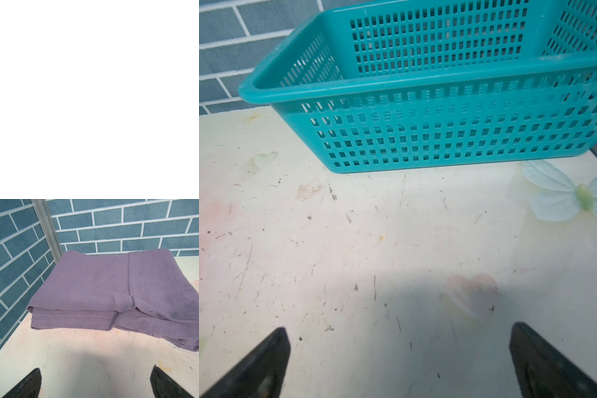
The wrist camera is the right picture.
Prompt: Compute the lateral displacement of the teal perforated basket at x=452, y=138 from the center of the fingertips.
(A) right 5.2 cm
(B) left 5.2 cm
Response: A

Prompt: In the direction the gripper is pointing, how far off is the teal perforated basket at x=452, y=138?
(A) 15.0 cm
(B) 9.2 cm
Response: A

